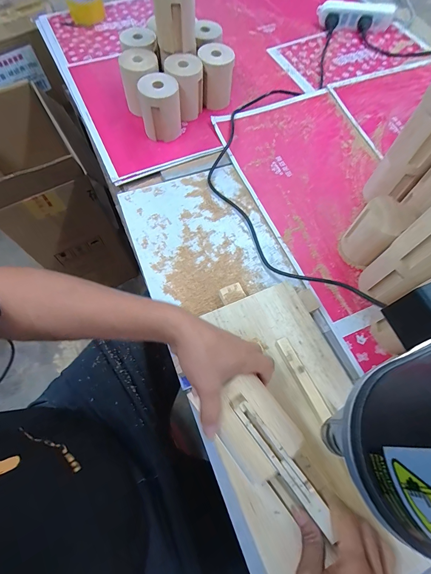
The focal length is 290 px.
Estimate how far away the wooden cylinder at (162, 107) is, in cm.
60.8
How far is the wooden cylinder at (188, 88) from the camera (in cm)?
63.8
